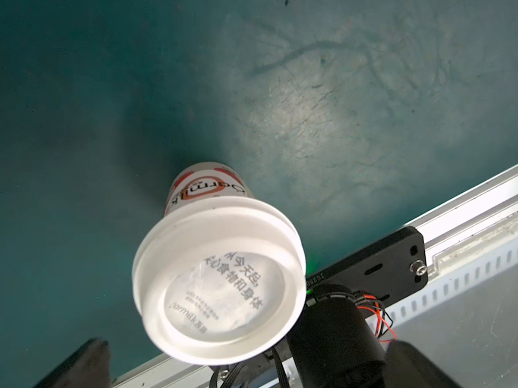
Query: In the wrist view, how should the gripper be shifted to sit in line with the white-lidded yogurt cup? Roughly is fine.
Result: Just 1 cm left and 3 cm up.
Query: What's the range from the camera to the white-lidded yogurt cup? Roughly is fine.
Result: Its depth is about 10 cm.
